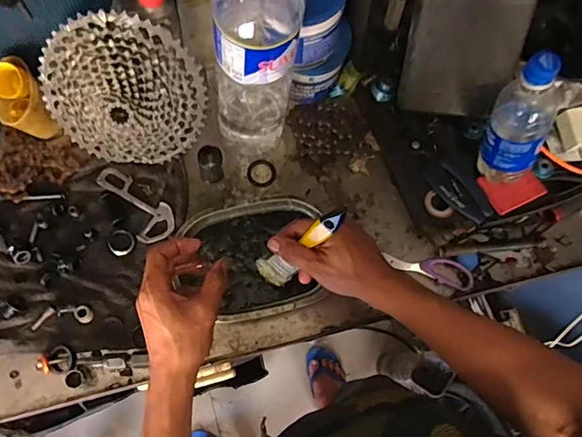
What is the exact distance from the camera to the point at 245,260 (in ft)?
2.03

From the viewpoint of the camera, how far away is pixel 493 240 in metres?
0.66

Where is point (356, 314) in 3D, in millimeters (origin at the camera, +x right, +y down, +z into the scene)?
(85, 130, 616)

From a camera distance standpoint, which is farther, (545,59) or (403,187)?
(403,187)

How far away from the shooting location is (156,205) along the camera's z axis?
63.4cm

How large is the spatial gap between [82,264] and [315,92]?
1.295 ft

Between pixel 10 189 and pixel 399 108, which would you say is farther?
pixel 399 108

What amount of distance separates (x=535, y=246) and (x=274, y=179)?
36.2 centimetres

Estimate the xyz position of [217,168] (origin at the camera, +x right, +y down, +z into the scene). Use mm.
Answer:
(-105, -67, 656)

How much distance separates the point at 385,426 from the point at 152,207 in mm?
406

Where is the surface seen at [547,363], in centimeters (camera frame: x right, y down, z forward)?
(23.1, 13.3, 42.6)

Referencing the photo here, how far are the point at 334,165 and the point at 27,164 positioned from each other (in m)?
0.42

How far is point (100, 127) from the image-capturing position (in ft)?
1.94

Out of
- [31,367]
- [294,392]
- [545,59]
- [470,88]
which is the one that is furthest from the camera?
[294,392]

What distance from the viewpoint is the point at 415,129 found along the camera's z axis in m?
0.67

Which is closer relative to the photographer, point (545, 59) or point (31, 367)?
point (545, 59)

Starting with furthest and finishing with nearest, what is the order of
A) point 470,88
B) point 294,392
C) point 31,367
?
1. point 294,392
2. point 470,88
3. point 31,367

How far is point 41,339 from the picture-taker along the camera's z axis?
0.56 metres

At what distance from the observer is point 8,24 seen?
0.55m

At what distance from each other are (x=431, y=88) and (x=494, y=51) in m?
0.08

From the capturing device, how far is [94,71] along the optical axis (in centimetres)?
54.6

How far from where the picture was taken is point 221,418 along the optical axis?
4.311ft

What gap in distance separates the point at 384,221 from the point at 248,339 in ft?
0.82
